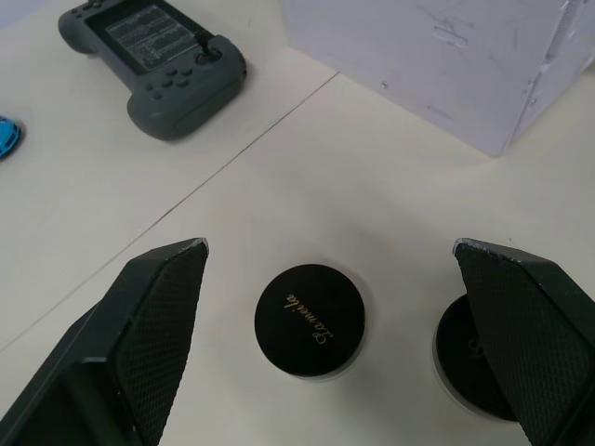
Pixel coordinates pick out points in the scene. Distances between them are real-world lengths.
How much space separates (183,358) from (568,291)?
0.256 ft

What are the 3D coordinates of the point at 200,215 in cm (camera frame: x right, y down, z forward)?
(-6.3, -0.2, 24.6)

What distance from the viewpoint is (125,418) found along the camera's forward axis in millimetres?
59

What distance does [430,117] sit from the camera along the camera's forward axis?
23.2cm

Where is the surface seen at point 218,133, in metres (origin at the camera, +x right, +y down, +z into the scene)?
(-0.057, -0.064, 0.277)

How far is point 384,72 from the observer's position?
9.31 inches

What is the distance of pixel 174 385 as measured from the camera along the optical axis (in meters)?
0.074

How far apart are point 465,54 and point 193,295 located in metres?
0.174

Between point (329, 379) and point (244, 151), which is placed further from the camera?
point (244, 151)

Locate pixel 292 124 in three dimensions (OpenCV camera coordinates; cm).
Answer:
(-0.2, -6.8, 26.8)

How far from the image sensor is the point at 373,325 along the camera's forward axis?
180 mm

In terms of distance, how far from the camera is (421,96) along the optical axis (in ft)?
0.739

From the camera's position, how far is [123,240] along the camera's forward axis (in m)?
0.253

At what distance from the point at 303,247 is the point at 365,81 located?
0.426 feet

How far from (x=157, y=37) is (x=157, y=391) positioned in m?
0.310

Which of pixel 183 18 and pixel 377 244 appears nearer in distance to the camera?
pixel 377 244

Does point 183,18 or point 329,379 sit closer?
point 329,379

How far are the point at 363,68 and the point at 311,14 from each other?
0.170 feet

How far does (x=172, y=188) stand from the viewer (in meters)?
0.263

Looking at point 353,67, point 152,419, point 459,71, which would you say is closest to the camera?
point 152,419

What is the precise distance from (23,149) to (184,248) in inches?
13.03

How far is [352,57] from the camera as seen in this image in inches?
9.83

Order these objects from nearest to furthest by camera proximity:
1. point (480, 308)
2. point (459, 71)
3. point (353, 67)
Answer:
point (480, 308) < point (459, 71) < point (353, 67)
